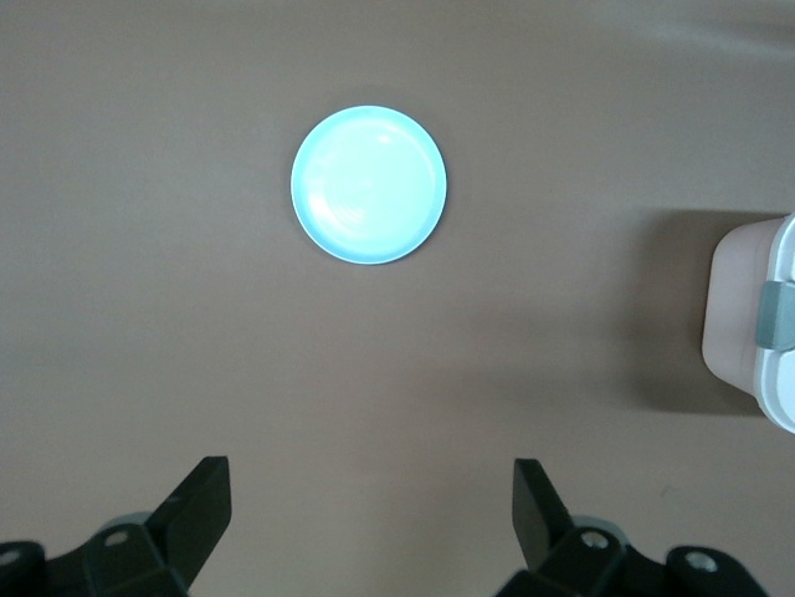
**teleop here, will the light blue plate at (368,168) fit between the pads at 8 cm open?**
No

